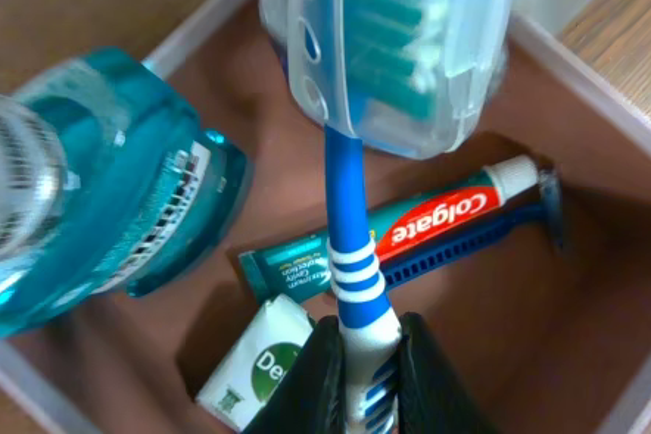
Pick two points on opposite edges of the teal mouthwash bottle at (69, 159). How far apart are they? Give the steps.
Actual size ≈ 5.8 cm
Endpoints: (62, 64), (81, 299)
Size in pixels = sqrt((81 - 62)^2 + (299 - 64)^2) = 236 px
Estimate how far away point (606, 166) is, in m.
0.199
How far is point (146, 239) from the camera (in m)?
0.138
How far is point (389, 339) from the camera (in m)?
0.085
